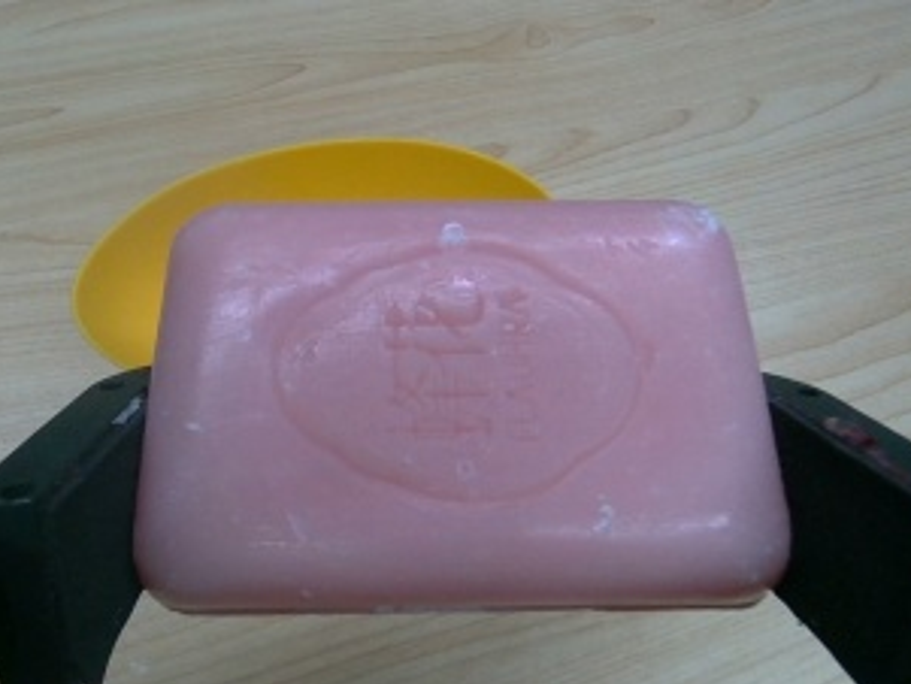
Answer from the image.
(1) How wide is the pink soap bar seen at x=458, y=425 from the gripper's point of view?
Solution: 4.9cm
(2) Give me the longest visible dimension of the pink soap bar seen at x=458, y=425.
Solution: 7.4cm
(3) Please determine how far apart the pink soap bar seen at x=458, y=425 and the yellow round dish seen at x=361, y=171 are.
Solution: 12.8cm
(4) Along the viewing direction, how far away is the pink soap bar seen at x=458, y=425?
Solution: 7.6cm
